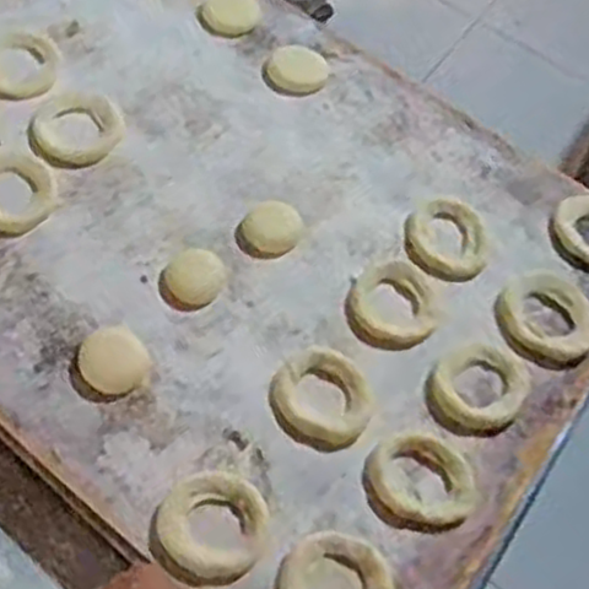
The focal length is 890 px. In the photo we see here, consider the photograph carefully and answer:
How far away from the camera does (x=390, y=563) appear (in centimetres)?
52.6

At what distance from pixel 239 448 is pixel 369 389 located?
0.093 m

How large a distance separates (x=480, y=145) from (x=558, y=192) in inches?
2.66

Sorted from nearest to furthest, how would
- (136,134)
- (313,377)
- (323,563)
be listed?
(323,563)
(313,377)
(136,134)

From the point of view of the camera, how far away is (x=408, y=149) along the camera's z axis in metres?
0.696

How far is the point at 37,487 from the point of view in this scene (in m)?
0.544

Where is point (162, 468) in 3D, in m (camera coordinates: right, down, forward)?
(-0.077, 0.100, 0.526)

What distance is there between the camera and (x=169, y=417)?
0.544 m

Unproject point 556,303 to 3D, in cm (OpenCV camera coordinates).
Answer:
(17.7, 0.5, 63.7)

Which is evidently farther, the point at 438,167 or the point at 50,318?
the point at 438,167

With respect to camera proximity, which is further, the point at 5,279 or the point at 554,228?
the point at 554,228

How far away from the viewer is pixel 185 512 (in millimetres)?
513

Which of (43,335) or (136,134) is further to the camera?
(136,134)

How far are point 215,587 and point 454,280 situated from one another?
262 millimetres

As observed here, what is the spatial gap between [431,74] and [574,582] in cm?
140.6

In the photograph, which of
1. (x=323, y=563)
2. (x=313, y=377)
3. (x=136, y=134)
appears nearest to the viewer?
(x=323, y=563)

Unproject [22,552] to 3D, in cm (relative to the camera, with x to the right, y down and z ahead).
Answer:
(-15.9, 15.1, 52.4)

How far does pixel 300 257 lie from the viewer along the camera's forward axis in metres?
0.616

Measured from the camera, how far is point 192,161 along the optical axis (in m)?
0.647

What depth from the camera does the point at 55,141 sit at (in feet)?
2.058

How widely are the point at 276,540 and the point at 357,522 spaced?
0.052 meters

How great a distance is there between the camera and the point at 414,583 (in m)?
0.529

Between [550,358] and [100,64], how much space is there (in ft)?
1.294
